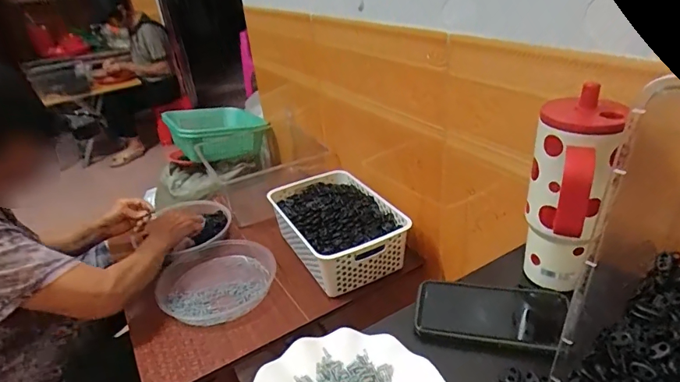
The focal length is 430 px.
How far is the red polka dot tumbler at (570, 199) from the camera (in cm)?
46.5
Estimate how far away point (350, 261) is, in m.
0.902
